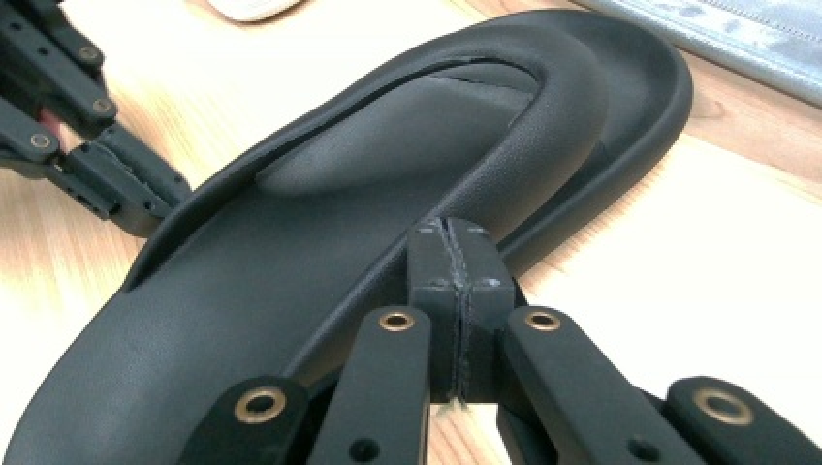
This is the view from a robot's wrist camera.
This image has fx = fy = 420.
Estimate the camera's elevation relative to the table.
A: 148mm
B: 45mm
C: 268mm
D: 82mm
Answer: A
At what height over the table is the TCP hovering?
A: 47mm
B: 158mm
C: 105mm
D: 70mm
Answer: A
